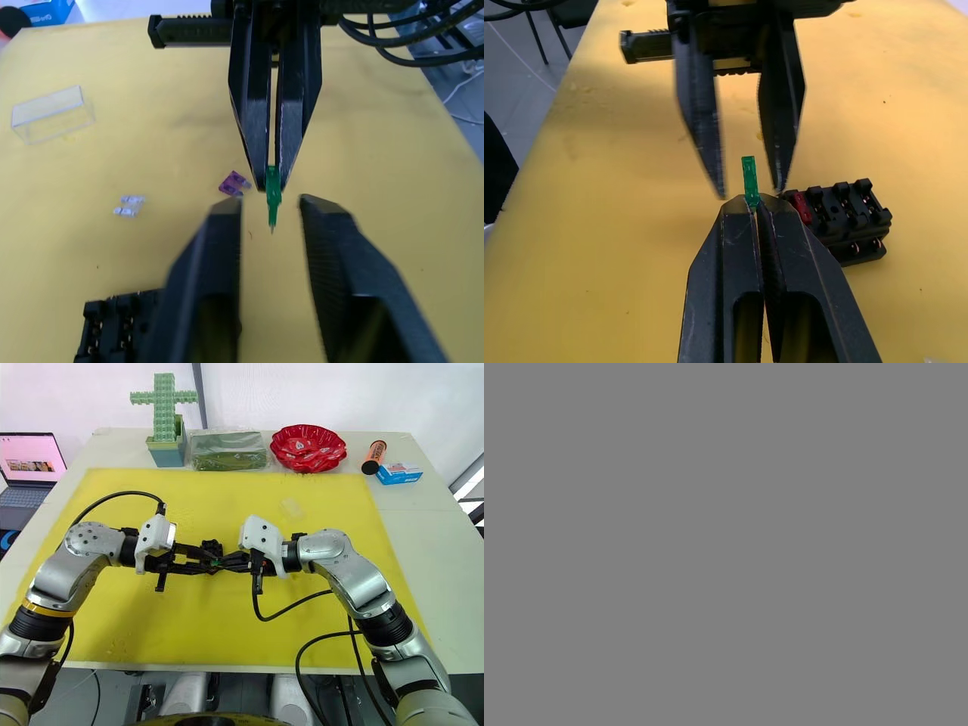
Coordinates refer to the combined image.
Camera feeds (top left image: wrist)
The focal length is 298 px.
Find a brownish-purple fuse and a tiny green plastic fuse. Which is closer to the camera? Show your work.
Brownish-purple fuse: at (234, 184), depth ≈ 22.1 cm
Tiny green plastic fuse: at (272, 198), depth ≈ 10.1 cm
Depths: 10.1 < 22.1
Closer: tiny green plastic fuse
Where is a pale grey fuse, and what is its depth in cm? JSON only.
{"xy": [127, 207], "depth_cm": 21.8}
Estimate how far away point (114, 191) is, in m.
0.230
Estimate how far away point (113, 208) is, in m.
0.219
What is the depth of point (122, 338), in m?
0.138
